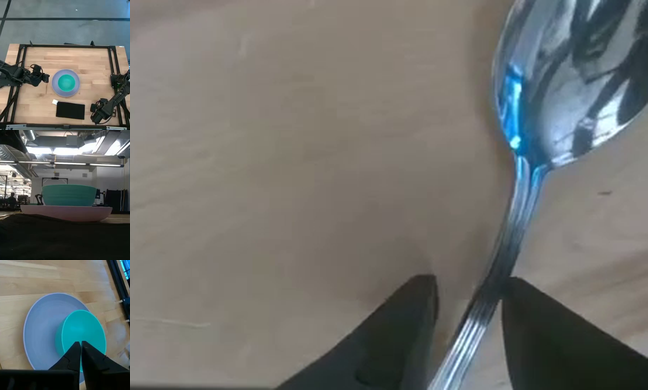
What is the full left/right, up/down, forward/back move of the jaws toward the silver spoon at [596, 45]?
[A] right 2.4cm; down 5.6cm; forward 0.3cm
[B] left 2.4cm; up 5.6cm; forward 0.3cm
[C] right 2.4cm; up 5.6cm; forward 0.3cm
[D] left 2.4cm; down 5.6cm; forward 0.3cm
C

